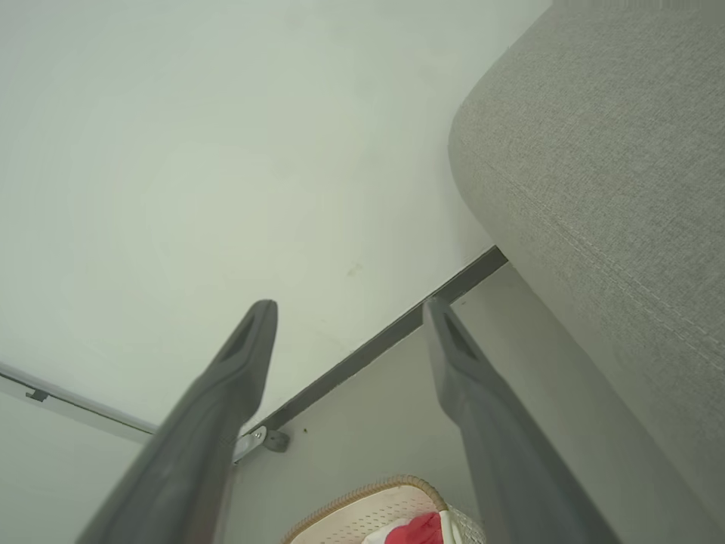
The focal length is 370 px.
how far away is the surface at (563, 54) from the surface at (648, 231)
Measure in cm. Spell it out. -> Twenty-one centimetres
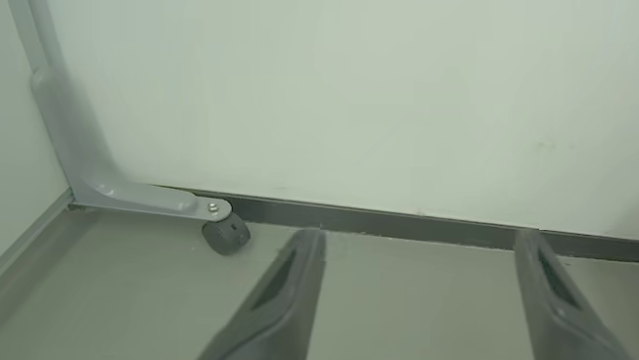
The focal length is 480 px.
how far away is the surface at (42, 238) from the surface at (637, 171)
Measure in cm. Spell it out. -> Eighty-two centimetres
